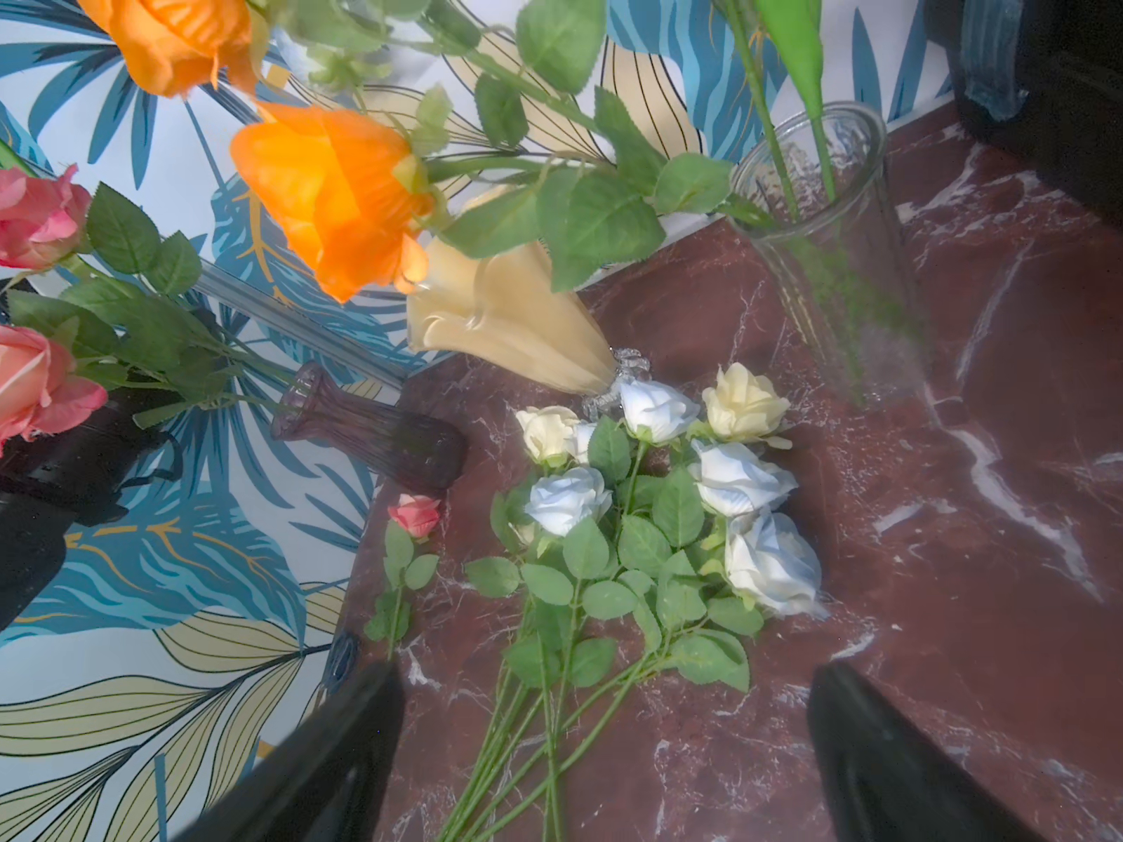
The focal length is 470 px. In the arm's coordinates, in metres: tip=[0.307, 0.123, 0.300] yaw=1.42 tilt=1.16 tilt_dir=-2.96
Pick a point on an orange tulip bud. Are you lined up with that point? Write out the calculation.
Orange tulip bud: at (320, 159)
Where the gripper would land, going straight down: (884, 731)
Offset right in the picture ~ -0.062 m
Offset up in the picture ~ 0.138 m
Picture right, in the arm's axes = (cos(yaw), sin(yaw)) = (cos(1.42), sin(1.42)) = (0.150, 0.989)
Picture up, in the arm's axes = (-sin(yaw), cos(yaw)) = (-0.989, 0.150)
Move = offset right * picture right + offset up * picture up = -0.062 * (0.150, 0.989) + 0.138 * (-0.989, 0.150) = (-0.146, -0.041) m
New position = tip + move = (0.307, 0.123) + (-0.146, -0.041) = (0.161, 0.082) m
Length of the move = sqrt((-0.146)**2 + (-0.041)**2) = 0.152 m
Lined up (within 0.02 m)? 0.152 >= 0.02, so no
